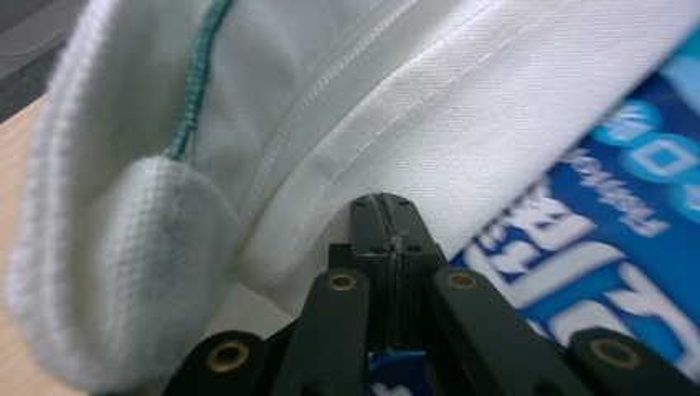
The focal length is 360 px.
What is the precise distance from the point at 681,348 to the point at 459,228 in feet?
0.227

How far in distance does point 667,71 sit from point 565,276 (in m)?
0.072

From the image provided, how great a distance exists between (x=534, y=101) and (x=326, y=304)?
0.092m

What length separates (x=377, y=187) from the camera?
10.3 centimetres

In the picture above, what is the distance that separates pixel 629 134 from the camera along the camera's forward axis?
10.9cm

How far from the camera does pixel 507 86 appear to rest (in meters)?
0.101

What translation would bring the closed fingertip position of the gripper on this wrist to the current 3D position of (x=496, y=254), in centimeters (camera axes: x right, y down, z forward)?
(3.7, 1.1, 0.0)

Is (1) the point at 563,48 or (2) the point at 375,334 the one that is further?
(1) the point at 563,48

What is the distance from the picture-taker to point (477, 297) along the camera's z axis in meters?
0.066

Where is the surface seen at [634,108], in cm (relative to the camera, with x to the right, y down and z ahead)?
(8.8, -2.8, 11.0)

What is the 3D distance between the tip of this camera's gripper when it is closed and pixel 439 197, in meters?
0.023

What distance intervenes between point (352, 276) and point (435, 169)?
4.1 cm

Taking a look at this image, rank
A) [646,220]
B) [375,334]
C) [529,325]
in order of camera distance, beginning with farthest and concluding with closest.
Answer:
[646,220], [375,334], [529,325]

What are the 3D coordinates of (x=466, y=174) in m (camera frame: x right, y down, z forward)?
(0.031, -0.006, 0.096)

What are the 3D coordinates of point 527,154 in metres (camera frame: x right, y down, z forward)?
(0.056, -0.014, 0.113)

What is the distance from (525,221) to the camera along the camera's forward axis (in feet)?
0.372

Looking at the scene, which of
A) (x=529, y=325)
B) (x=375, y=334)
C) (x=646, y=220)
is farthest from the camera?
(x=646, y=220)

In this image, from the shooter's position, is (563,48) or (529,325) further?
(563,48)

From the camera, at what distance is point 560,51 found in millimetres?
109

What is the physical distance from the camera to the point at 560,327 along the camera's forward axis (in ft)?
0.338

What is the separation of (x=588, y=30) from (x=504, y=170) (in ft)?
0.156

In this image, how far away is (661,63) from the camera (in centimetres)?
11.2

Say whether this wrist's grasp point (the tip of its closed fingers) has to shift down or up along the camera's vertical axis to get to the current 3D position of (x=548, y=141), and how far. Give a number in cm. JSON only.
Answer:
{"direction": "up", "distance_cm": 2.5}

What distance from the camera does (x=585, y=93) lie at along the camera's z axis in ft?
0.359

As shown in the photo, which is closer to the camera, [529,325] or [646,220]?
[529,325]

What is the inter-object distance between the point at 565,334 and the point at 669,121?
0.071 metres

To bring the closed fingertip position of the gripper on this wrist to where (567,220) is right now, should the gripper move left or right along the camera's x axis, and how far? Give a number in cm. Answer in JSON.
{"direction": "right", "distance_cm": 5.7}
